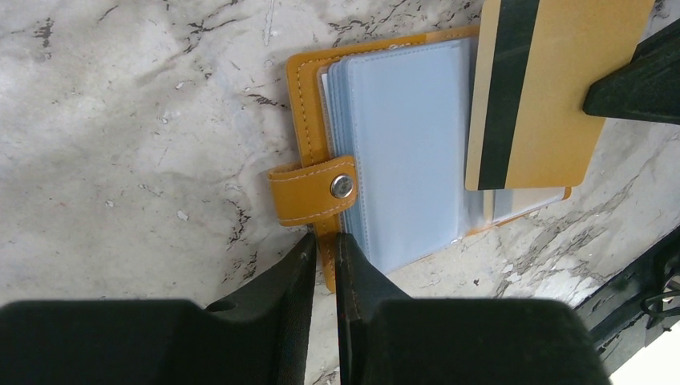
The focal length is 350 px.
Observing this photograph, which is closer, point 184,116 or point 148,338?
point 148,338

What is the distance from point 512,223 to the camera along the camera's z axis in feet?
0.670

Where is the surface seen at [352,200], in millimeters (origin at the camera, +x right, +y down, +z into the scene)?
(4, 2, 136)

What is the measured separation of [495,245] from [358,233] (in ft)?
0.337

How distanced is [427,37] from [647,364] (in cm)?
41.9

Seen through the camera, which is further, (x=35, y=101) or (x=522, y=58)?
(x=522, y=58)

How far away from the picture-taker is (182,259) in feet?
0.445

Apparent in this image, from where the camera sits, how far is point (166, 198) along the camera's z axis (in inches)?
4.96

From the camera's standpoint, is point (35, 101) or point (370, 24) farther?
point (370, 24)

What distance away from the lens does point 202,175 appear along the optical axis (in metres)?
0.128

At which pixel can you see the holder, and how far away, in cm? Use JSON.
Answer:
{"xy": [401, 144], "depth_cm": 13.9}

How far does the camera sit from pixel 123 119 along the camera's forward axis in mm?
113

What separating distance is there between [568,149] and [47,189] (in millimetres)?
198

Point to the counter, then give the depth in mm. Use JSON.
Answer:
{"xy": [120, 120], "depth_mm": 113}

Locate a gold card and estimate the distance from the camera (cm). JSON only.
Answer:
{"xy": [553, 88], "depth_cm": 13.7}

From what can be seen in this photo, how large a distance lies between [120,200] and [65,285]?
1.46 inches

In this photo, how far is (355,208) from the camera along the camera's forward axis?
0.141 metres

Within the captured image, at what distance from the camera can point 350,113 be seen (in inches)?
4.93

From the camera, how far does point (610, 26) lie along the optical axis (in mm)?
122

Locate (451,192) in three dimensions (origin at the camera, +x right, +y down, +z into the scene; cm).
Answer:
(5.0, -0.2, 16.0)
